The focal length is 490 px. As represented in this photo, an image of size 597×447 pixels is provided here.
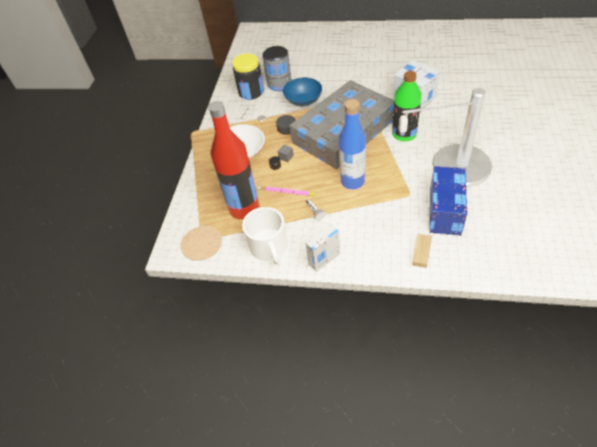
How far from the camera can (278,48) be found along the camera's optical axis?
4.476ft

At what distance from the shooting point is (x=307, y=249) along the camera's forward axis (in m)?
0.99

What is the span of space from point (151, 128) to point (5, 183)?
687 millimetres

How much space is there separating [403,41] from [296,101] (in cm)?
45.7

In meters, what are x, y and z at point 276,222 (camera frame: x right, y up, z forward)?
(-0.049, 0.003, 1.074)

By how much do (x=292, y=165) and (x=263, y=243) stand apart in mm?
296

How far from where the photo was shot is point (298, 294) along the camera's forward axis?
5.628 feet

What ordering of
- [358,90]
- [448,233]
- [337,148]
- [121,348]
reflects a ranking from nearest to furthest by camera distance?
[448,233] < [337,148] < [358,90] < [121,348]

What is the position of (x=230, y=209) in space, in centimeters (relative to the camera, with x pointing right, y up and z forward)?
(-15.5, 3.3, 111.7)

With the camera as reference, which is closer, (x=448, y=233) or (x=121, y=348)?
(x=448, y=233)

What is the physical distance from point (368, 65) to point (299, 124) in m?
0.39

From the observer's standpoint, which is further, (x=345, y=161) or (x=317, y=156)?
(x=317, y=156)

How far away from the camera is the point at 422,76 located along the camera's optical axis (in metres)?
1.26

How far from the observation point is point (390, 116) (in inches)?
49.83

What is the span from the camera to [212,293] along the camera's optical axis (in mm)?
1750

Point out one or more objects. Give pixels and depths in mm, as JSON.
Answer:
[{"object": "box", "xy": [448, 201], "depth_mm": 1015}, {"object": "bowl", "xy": [302, 91], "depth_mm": 1399}, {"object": "can", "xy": [277, 67], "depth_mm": 1352}]

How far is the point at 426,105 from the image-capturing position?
4.330 ft

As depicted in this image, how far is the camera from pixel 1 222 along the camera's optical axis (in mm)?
2058
